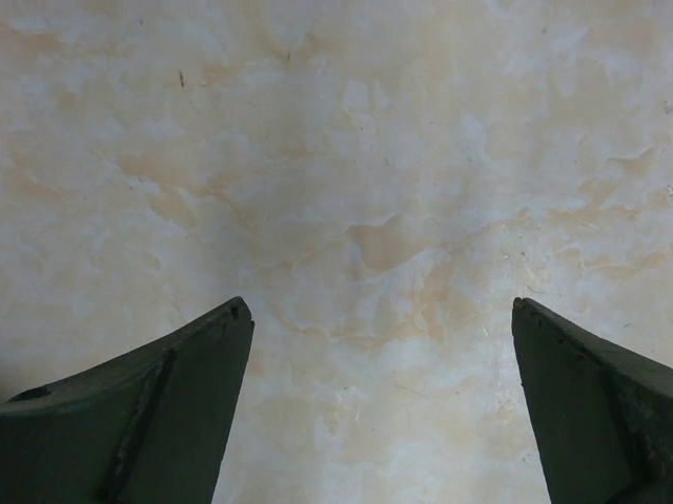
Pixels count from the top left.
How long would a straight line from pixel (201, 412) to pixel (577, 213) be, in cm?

22 cm

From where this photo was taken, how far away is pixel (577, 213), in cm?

24 cm

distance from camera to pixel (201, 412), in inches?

4 in

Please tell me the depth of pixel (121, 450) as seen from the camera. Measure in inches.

3 in

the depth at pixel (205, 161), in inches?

10 in

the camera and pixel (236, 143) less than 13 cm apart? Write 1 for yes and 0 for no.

0

